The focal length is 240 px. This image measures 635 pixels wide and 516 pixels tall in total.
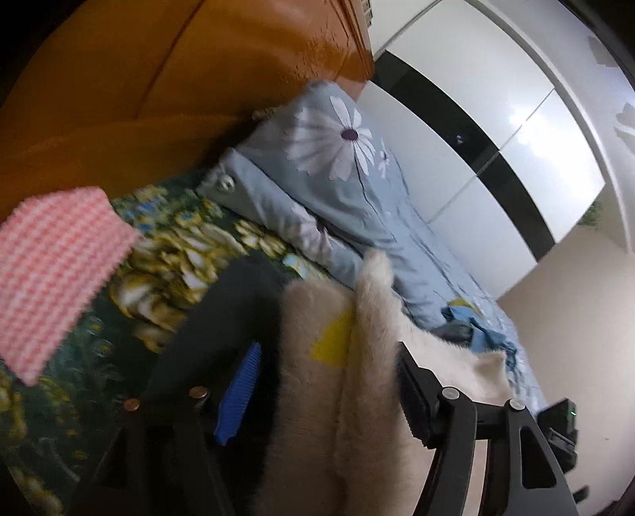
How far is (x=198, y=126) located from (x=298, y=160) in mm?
182

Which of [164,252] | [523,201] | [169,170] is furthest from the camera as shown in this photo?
[523,201]

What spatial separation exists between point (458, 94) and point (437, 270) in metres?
1.316

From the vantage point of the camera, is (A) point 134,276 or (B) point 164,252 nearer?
(A) point 134,276

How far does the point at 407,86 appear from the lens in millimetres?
1160

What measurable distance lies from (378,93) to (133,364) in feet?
5.859

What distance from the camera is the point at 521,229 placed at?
57.17 inches

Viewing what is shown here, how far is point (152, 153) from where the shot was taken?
0.827 ft

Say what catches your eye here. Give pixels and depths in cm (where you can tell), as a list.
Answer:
- folded pink checked cloth (60, 270)
- fluffy cream knitted sweater (314, 397): 9.9 cm

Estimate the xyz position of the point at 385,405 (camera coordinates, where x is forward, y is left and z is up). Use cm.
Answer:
(8.8, -2.6, -5.1)

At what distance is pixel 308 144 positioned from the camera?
14.68 inches

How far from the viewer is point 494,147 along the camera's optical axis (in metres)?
1.212

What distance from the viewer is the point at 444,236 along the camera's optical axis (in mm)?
1678

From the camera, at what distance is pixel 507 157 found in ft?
3.975

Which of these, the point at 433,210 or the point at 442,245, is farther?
the point at 433,210

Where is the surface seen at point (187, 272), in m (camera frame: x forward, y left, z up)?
(0.279, 0.170, 0.010)

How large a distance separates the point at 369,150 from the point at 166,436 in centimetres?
51.9

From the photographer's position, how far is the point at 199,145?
33.9cm
